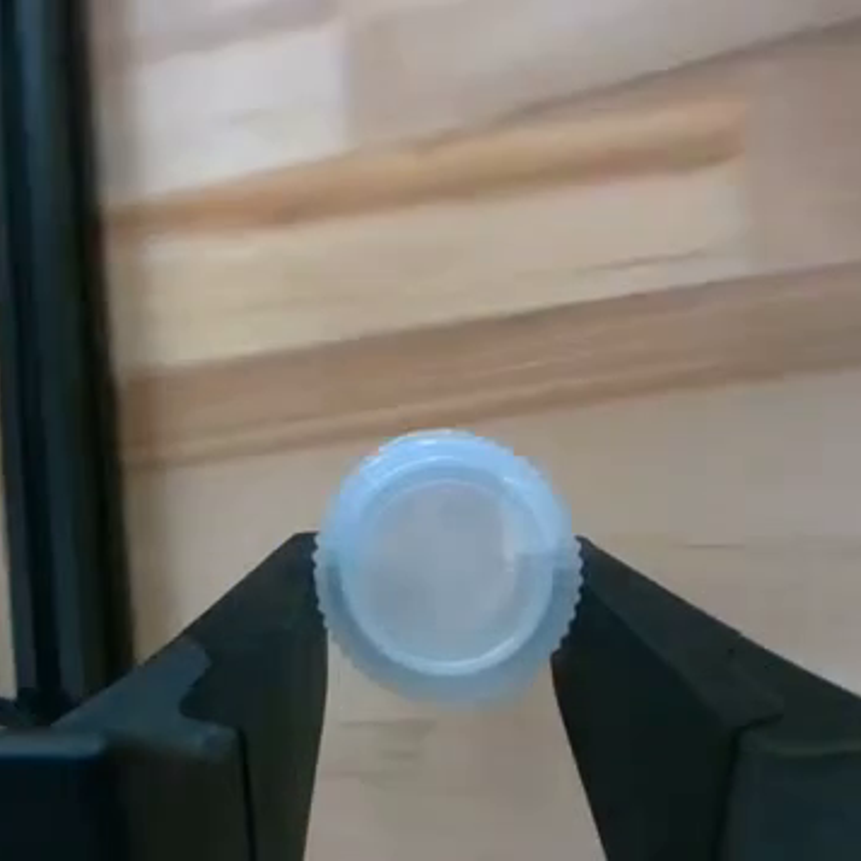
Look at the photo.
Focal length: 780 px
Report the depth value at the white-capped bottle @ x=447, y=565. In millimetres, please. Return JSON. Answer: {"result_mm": 83}
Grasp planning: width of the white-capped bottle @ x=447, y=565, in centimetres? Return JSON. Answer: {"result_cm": 2.9}
